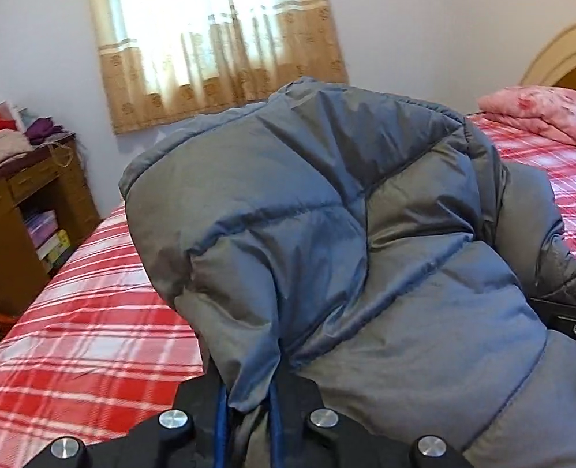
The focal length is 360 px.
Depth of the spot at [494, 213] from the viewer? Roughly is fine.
0.2 metres.

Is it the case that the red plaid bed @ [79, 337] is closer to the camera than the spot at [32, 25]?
Yes.

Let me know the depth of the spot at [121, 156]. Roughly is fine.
2.1 metres.

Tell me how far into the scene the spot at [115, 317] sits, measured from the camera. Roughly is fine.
0.4 metres.

